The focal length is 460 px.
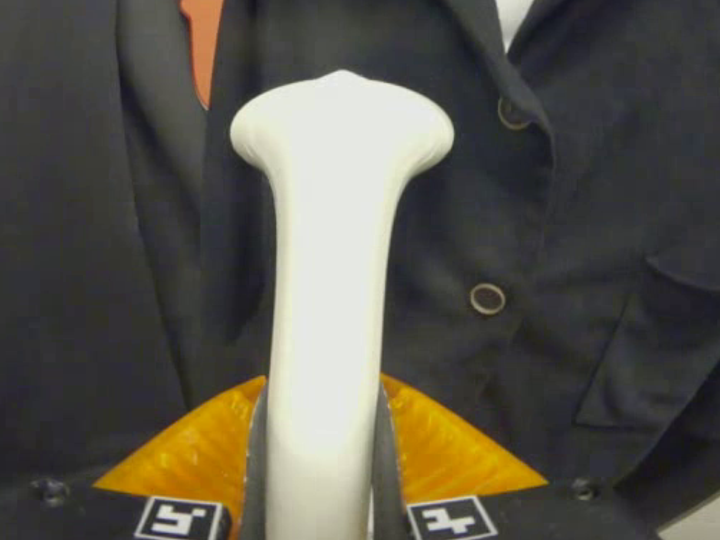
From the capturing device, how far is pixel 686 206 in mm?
209

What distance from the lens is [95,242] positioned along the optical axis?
2.590 feet

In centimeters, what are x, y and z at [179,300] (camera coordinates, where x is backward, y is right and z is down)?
(-100.3, -40.9, 9.0)

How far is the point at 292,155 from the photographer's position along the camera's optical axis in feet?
0.45

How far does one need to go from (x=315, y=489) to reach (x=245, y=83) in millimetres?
293

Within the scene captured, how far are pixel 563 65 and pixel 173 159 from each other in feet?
2.39

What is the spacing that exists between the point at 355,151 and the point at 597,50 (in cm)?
16.6

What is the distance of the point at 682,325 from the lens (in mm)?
232

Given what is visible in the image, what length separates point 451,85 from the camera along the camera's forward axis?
22.9 centimetres

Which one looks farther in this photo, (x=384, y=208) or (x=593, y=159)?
(x=593, y=159)

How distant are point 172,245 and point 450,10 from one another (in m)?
0.84

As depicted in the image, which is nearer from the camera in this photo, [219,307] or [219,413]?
[219,413]

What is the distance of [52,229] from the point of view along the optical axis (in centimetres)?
70.5

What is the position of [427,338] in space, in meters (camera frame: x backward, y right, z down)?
(-0.288, 0.042, 0.051)

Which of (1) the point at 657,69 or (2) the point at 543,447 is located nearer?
(1) the point at 657,69

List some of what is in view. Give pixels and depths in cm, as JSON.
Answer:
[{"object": "pocket", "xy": [659, 350], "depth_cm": 24.3}, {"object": "steamer", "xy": [331, 304], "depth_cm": 12.2}, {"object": "dark jacket", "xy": [544, 106], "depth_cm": 21.9}]

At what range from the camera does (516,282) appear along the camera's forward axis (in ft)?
0.85

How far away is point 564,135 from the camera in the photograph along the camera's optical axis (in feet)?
0.73
